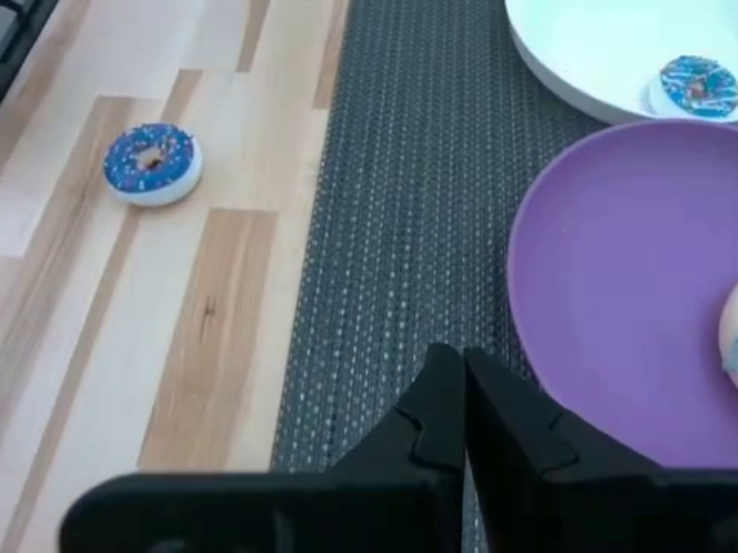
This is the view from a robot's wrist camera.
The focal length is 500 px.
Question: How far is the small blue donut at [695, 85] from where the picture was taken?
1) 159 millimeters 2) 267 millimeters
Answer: 2

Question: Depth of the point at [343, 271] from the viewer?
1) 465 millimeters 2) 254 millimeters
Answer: 2

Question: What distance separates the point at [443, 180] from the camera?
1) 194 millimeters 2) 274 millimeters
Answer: 2

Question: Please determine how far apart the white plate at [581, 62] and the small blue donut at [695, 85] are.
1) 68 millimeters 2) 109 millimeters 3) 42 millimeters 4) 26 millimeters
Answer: 1

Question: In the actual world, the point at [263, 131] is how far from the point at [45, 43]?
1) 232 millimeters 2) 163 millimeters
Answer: 2

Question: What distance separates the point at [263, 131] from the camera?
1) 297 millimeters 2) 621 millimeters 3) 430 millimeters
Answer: 1

